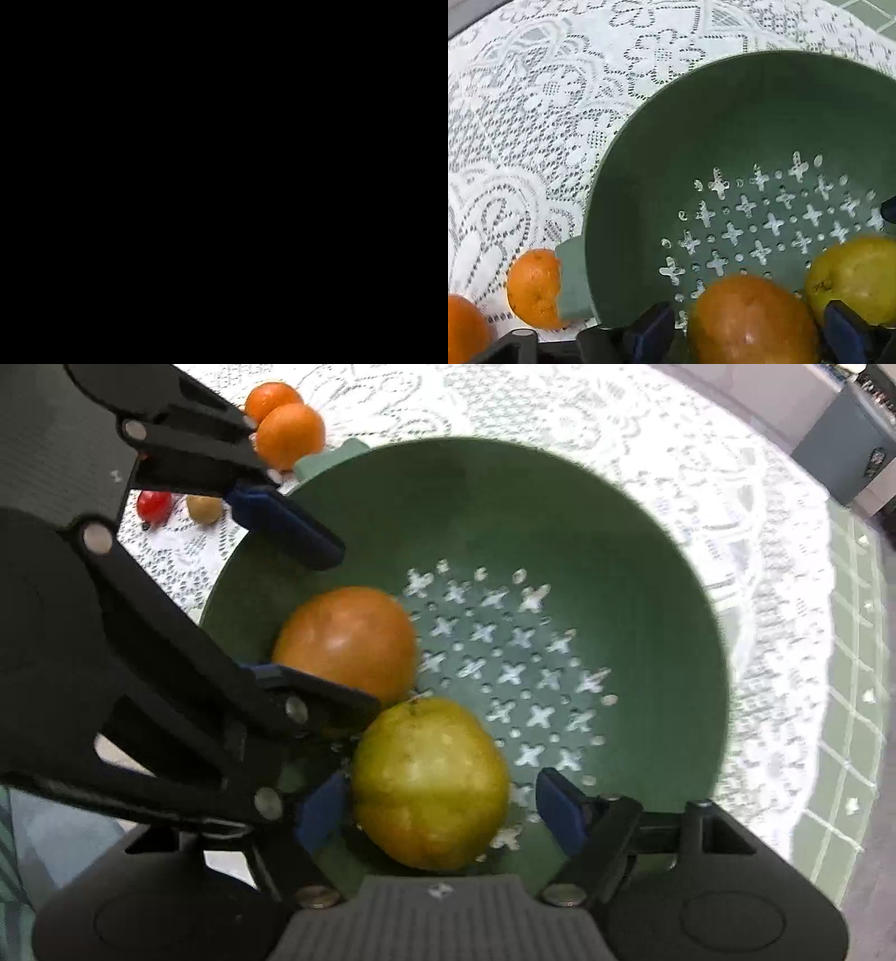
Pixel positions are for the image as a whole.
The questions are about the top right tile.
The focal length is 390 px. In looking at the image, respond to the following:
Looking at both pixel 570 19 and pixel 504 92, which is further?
pixel 570 19

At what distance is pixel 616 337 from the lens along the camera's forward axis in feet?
0.336

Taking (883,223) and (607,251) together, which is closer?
(607,251)

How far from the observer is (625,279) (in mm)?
174

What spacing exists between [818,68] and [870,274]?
11.6cm

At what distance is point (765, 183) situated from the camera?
0.795 ft

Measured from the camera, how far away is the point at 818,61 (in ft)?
0.656

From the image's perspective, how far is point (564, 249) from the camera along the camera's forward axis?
154mm

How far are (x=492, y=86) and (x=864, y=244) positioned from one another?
12.85 inches

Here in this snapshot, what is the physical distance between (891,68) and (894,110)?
141 millimetres

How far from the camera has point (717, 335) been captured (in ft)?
0.485

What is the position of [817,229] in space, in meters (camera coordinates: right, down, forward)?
(0.089, 0.029, 0.228)

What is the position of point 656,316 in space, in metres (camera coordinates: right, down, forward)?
(-0.006, 0.042, 0.120)

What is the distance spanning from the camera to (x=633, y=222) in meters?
0.193

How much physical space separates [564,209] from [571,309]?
12.2 centimetres

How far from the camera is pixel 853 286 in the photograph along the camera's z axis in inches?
6.43
